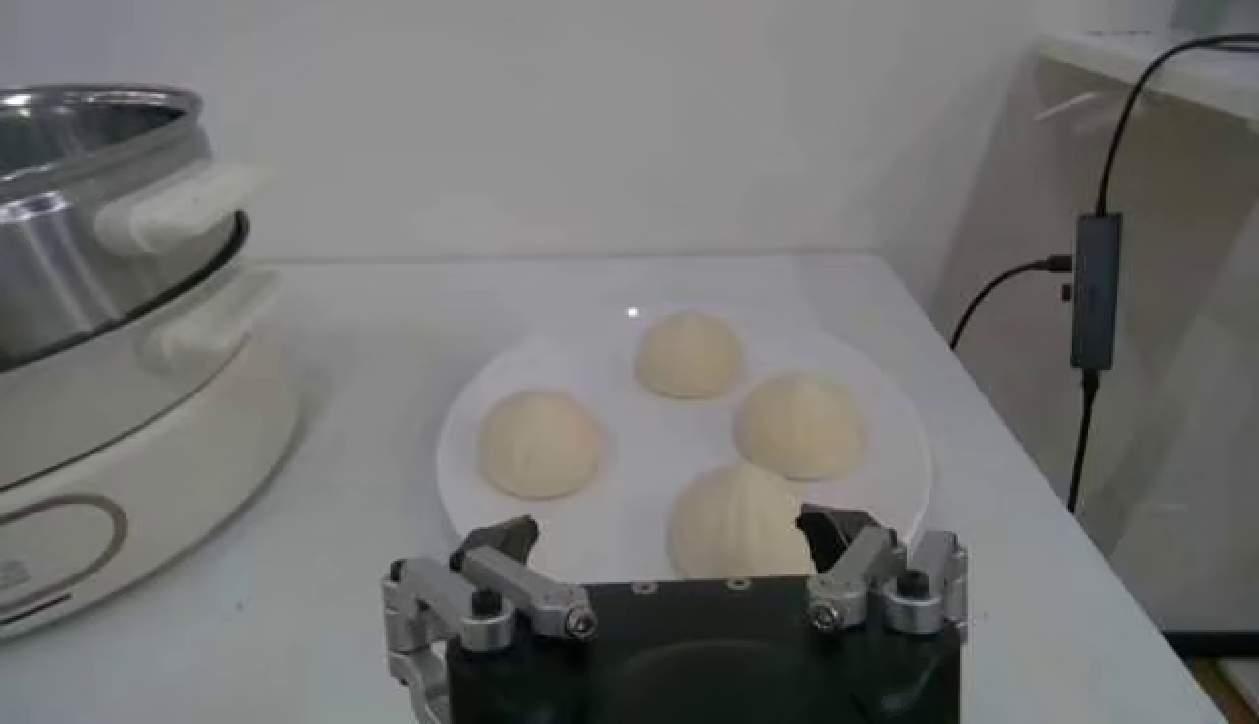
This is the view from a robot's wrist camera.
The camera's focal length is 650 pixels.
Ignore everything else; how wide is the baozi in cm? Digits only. 8.1
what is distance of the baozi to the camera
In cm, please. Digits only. 43.4
